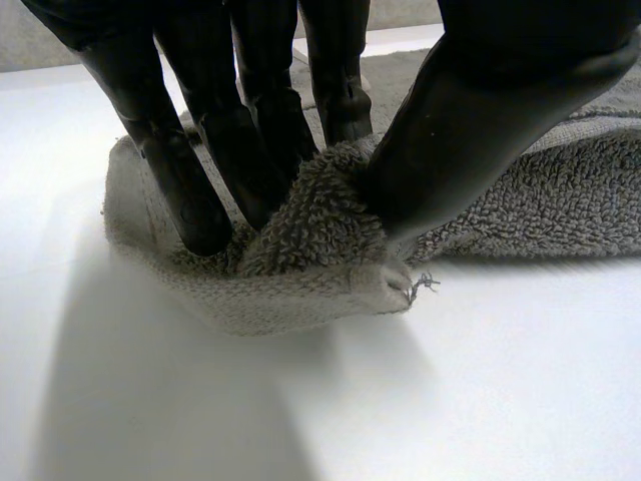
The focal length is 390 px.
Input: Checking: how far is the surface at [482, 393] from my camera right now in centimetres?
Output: 11.6 centimeters.
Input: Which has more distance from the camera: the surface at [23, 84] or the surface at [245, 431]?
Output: The surface at [23, 84].
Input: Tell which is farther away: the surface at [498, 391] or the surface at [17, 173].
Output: The surface at [17, 173].
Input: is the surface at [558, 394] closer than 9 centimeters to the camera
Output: No.
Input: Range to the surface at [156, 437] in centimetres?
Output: 10.9 centimeters.
